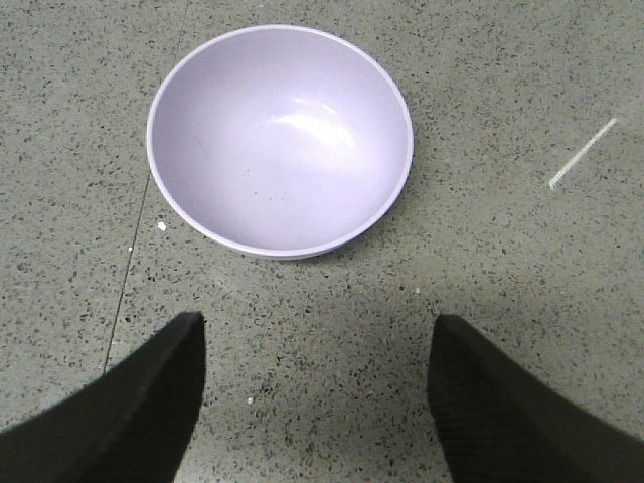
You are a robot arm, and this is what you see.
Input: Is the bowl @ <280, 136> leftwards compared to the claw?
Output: Yes.
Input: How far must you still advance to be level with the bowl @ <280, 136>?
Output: 20.0 centimetres.
